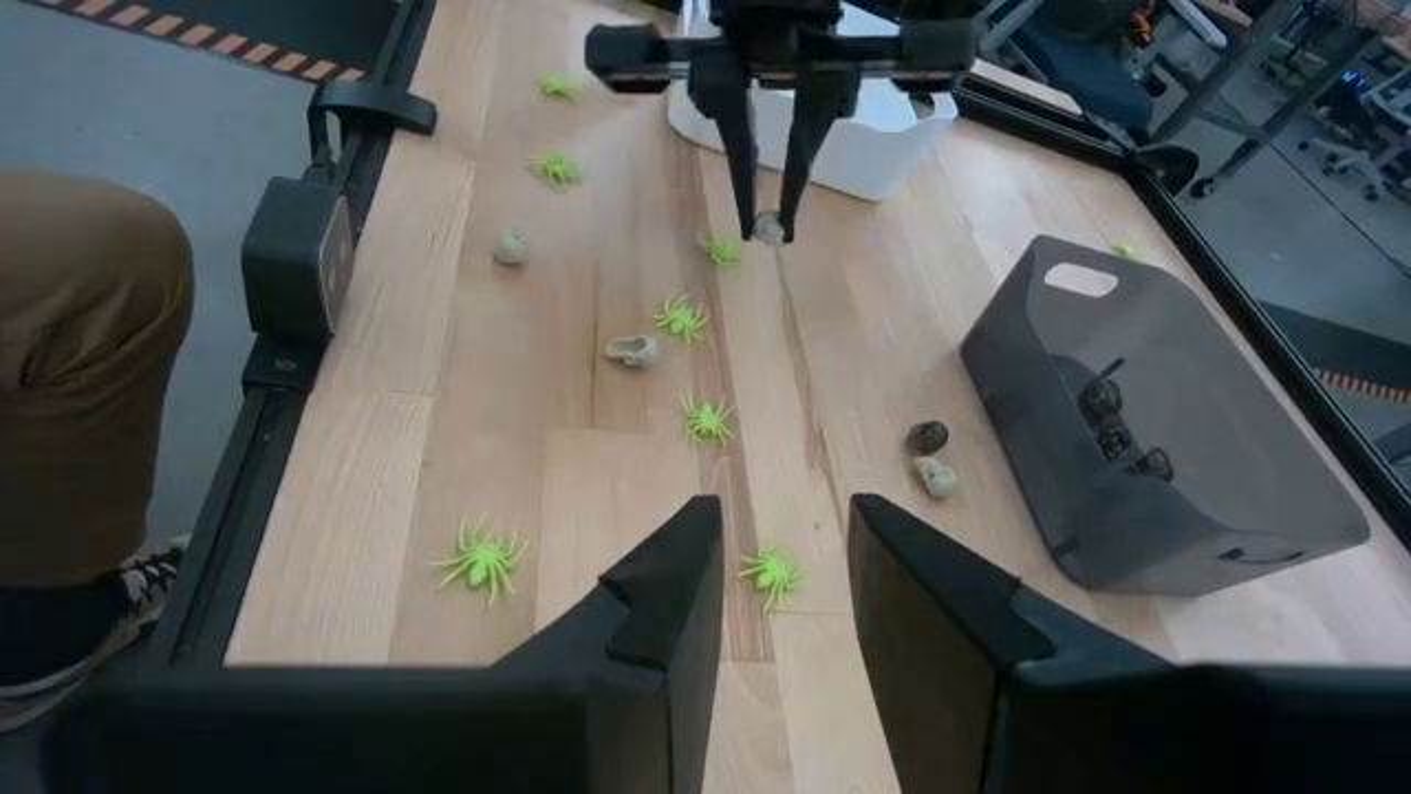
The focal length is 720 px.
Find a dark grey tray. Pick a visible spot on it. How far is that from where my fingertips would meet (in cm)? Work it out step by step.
Where the fingertips would meet: pixel (780, 519), depth ≈ 10.9 cm
Dark grey tray: pixel (1158, 442), depth ≈ 45.6 cm
Ahead = object depth - fingertip depth = 45.6 - 10.9 = 34.7 cm
Right of the fingertips ≈ 27.8 cm
Down from the fingertips ≈ 1.0 cm
Straight-line distance = sqrt(ahead^2 + right^2 + down^2) = sqrt(34.7^2 + 27.8^2 + 1.0^2) = 44.5 cm
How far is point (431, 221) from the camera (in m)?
0.358
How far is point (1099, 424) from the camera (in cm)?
46.7
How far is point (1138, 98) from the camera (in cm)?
237.4
